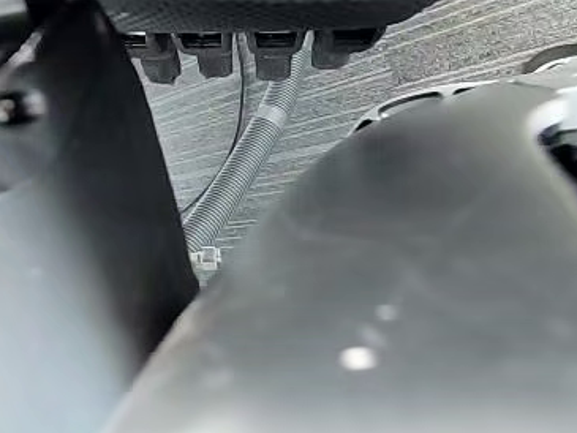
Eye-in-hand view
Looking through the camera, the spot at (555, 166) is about 102 mm away.
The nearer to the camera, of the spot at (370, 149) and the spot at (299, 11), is the spot at (299, 11).
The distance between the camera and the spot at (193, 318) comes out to 79 mm.
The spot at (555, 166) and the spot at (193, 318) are 78 mm apart.
